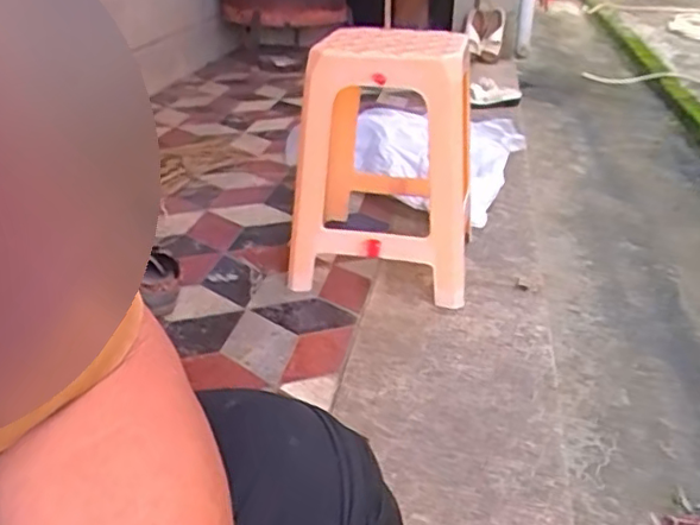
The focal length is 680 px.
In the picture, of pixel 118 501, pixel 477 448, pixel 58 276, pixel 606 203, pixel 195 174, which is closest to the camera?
pixel 118 501

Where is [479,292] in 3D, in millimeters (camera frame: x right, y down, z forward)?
(243, 57, 1275)

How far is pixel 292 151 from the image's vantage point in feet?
5.877

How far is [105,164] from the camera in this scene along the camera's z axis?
1503 millimetres

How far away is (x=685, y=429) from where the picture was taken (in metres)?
1.258

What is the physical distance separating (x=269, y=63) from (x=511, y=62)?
0.936m

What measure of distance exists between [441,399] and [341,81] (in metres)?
0.512

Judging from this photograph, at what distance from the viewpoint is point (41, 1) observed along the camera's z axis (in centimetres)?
137.0

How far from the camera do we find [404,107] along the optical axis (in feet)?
6.982

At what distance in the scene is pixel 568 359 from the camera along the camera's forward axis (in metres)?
1.446

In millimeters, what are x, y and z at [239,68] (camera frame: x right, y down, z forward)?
(-451, -792, 2772)

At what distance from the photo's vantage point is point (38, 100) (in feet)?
4.752

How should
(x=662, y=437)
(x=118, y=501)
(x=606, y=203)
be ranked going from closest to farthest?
(x=118, y=501)
(x=662, y=437)
(x=606, y=203)

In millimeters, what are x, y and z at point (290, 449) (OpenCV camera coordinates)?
(-27, 84, 306)

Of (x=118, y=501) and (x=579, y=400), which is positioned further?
(x=579, y=400)

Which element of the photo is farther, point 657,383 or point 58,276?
point 58,276

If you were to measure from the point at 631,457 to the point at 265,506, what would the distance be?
1.064m

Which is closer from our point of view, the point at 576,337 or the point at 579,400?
the point at 579,400

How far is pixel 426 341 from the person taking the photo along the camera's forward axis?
114.7cm

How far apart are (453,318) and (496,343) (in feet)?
0.307

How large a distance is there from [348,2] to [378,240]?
5.514 ft

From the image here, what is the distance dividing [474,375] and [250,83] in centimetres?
184.2

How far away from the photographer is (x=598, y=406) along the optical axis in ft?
4.323
